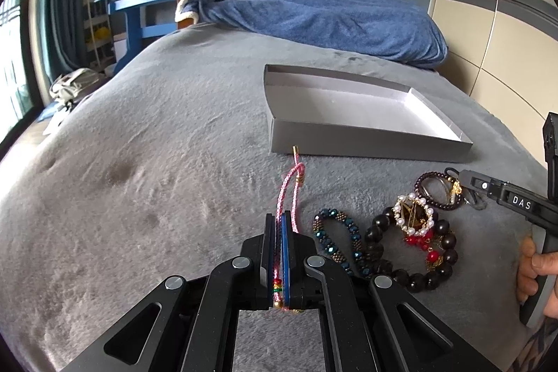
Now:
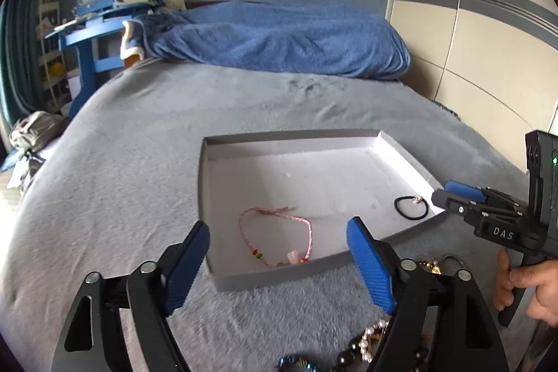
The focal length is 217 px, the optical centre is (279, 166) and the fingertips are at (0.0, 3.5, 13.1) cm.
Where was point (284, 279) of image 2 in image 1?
[327, 154]
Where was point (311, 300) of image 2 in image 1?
[350, 173]
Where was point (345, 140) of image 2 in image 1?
[382, 89]
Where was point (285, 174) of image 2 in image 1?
[331, 100]
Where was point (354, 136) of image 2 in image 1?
[389, 88]
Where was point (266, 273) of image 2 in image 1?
[318, 128]
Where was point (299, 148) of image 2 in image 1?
[343, 88]
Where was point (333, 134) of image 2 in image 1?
[372, 81]
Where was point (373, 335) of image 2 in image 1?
[405, 201]
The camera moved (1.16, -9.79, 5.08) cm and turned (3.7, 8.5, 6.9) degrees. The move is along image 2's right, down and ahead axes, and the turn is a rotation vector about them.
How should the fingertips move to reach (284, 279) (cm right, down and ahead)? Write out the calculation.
In image 1: (327, 154)
Lens distortion: too large to triangulate
Depth by eye ≈ 15.8 cm
Right of the camera ≈ 0.4 cm
Down from the camera ≈ 9.1 cm
From the fingertips = (right, down, depth) - fingertips = (0.4, 9.1, 15.8) - (0.0, 3.5, 13.1) = (0.4, 5.6, 2.7) cm
Would closing now pinch that exact spot? no
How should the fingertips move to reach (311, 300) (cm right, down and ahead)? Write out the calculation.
In image 1: (350, 173)
Lens distortion: too large to triangulate
Depth by eye ≈ 15.4 cm
Right of the camera ≈ 2.7 cm
Down from the camera ≈ 11.1 cm
From the fingertips = (right, down, depth) - fingertips = (2.7, 11.1, 15.4) - (0.0, 3.5, 13.1) = (2.7, 7.6, 2.3) cm
Would closing now pinch that exact spot? no
